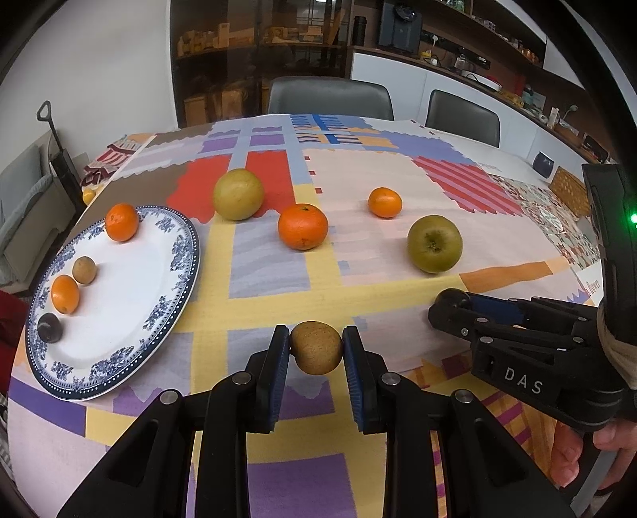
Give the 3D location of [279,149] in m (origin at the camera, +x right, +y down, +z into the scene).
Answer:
(-0.058, -0.196, 0.358)

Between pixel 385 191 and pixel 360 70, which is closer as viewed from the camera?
pixel 385 191

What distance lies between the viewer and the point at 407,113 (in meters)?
0.99

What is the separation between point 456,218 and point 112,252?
15.40 inches

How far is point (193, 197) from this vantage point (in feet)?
0.84

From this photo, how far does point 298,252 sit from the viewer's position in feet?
0.67

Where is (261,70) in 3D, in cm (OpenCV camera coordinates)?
(-27.3, -101.5, 90.8)

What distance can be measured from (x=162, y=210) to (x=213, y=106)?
1.16 metres

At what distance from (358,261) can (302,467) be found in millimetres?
157

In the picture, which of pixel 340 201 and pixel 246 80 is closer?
pixel 340 201

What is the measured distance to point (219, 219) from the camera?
22.9cm

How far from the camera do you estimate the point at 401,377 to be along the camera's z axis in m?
0.08

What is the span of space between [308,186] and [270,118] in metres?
0.36

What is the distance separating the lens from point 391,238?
0.23 metres

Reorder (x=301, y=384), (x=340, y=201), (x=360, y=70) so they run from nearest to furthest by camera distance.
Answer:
(x=301, y=384) → (x=340, y=201) → (x=360, y=70)

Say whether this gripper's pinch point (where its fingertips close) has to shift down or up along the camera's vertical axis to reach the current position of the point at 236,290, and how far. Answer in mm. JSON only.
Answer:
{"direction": "up", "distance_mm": 20}

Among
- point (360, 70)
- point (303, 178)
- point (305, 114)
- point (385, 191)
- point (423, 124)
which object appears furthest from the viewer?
point (423, 124)

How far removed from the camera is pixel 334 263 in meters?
0.20

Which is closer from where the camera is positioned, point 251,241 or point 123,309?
point 123,309

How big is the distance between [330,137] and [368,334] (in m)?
0.39

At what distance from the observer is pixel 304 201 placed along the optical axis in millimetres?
256

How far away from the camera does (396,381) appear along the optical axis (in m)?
0.08

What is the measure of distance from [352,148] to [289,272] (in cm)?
29.7

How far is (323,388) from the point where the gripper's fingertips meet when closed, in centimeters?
3.5

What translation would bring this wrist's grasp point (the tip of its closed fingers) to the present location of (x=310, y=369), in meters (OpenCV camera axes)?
(-0.002, 0.013, -0.018)

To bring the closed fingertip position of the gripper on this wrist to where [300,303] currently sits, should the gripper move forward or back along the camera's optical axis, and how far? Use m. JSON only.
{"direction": "forward", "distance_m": 0.041}

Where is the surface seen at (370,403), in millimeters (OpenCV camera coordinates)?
(19, 46, 74)
